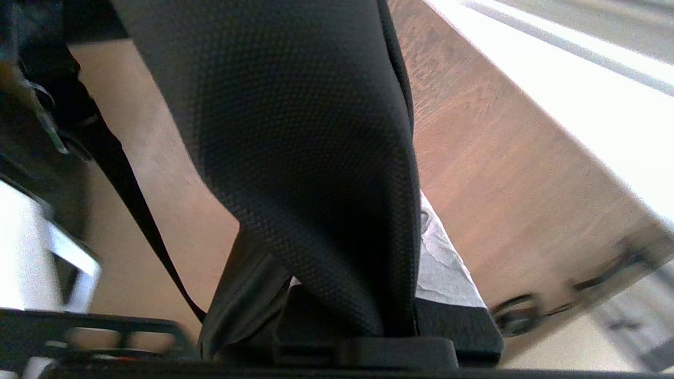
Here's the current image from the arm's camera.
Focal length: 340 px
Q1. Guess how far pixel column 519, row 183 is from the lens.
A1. 1.006 m

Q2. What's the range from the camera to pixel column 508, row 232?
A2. 1.139 m

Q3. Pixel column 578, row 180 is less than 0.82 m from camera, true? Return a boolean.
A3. false

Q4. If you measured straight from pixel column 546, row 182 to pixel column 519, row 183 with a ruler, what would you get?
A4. 0.106 m

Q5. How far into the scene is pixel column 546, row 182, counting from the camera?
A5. 1.038 m

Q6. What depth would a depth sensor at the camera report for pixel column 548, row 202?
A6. 1.109 m

